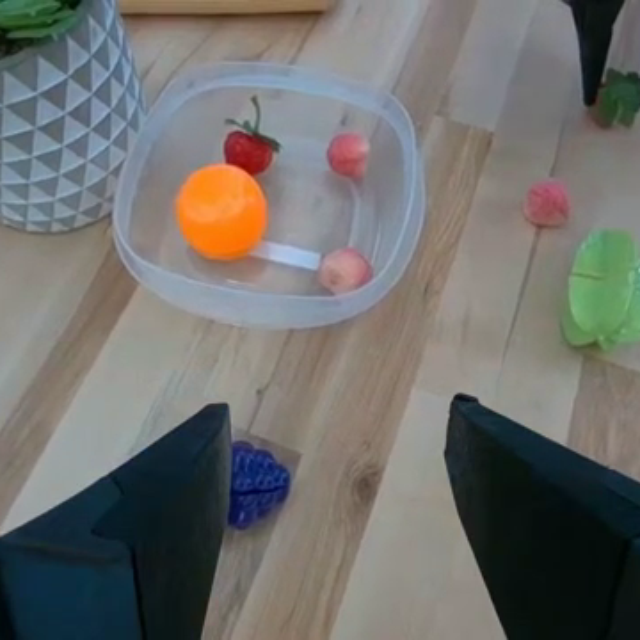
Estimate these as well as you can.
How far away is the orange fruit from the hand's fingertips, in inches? 9.1
